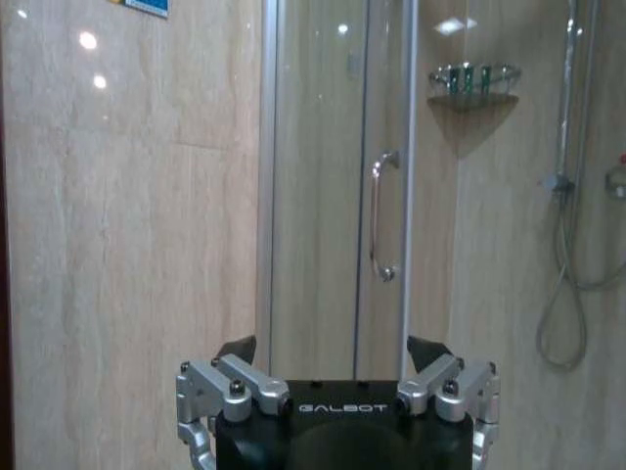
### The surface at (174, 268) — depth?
Approx. 77.7 cm

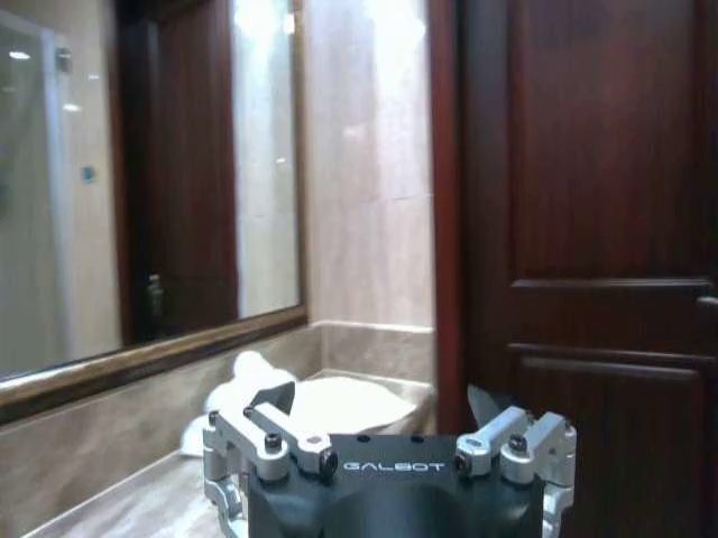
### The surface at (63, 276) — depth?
Approx. 183.3 cm

